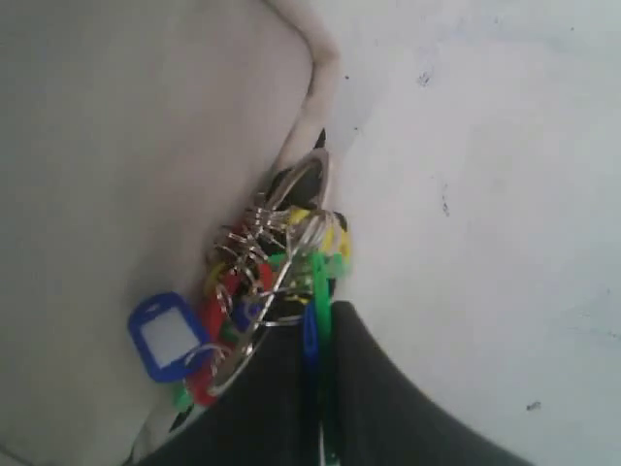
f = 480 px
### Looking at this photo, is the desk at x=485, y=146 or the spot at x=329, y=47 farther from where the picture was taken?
desk at x=485, y=146

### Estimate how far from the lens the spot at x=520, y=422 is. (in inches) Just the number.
9.0

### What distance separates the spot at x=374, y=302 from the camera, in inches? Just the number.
9.4

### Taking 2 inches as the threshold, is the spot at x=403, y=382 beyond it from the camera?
Yes.

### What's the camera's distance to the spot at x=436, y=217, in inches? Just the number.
9.8

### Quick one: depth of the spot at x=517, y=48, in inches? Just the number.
10.6

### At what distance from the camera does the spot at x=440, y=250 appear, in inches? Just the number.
9.6

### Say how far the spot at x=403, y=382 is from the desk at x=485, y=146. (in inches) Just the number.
8.0

